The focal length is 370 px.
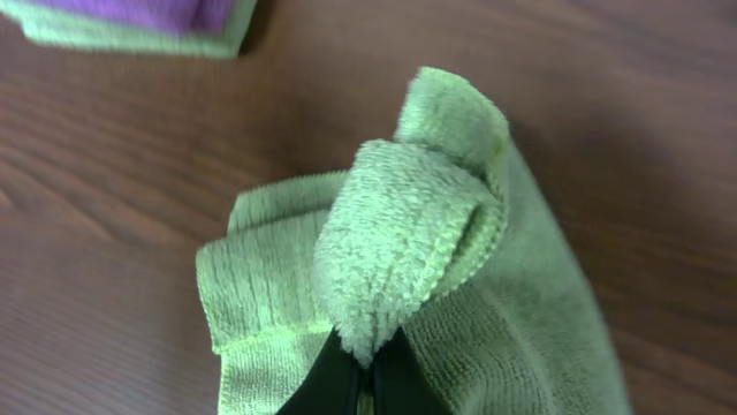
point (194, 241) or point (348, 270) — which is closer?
point (348, 270)

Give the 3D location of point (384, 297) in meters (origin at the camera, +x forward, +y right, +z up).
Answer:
(0.077, 0.004, -0.019)

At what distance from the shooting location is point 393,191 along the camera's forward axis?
0.273 feet

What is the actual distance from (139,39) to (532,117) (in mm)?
249

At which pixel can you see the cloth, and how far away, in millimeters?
[403,243], 78 millimeters

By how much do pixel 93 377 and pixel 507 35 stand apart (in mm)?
307

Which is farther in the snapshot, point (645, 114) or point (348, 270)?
point (645, 114)

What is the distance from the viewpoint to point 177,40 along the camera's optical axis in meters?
0.230

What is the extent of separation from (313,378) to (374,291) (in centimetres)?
2.2

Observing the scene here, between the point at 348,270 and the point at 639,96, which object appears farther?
the point at 639,96

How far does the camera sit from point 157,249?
0.688ft

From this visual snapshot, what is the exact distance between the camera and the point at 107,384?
0.190 m

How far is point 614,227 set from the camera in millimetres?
195

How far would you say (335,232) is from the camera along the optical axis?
0.291ft

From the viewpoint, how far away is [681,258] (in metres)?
0.188

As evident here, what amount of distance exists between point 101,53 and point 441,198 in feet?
0.934

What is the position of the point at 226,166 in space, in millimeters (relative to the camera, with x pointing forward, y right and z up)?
(222, -83, 23)

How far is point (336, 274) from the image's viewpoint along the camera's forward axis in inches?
3.29
